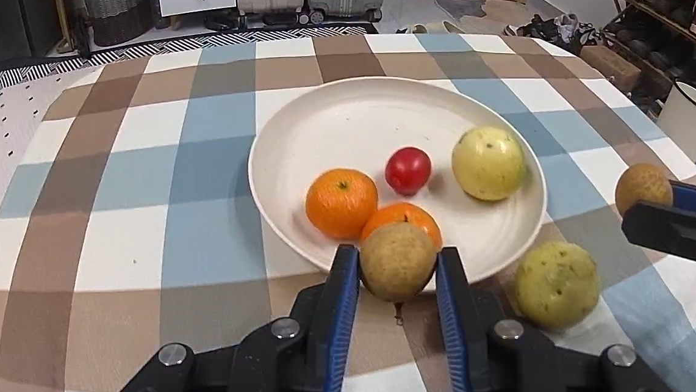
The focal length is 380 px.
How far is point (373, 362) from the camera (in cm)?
16.8
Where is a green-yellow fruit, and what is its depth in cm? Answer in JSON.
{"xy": [558, 286], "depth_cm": 16.2}
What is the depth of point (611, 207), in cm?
27.3
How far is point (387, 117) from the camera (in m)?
0.313
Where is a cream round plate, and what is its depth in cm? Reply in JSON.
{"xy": [351, 123], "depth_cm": 30.2}
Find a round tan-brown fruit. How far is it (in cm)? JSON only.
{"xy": [399, 253], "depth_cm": 11.3}
